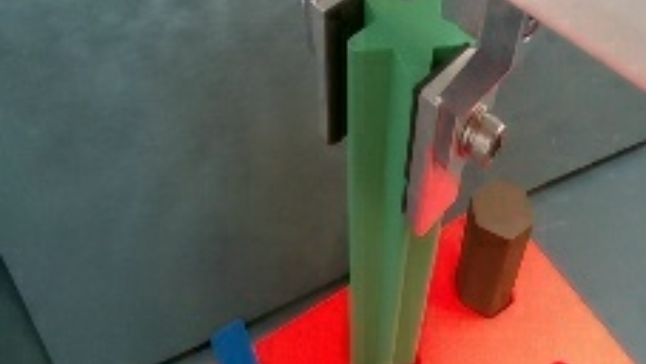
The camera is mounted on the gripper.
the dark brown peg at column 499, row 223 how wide 30 mm
